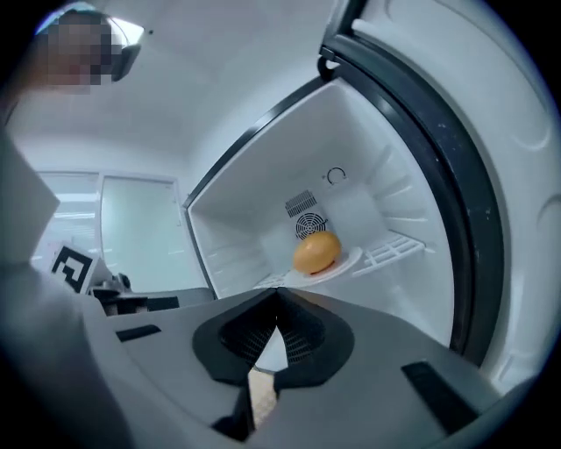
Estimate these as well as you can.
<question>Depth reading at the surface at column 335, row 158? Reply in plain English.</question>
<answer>Estimated at 305 millimetres.</answer>
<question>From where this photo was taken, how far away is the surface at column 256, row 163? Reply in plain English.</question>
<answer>I'd estimate 231 millimetres.</answer>
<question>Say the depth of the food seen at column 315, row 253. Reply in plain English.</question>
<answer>The food seen at column 315, row 253 sits about 210 millimetres away.</answer>
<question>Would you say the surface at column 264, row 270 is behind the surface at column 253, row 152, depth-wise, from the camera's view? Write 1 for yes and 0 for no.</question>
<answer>1</answer>
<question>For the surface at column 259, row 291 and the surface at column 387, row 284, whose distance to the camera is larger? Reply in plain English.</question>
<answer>The surface at column 387, row 284 is further.</answer>
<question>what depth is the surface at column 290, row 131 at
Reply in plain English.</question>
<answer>About 185 millimetres from the camera.</answer>
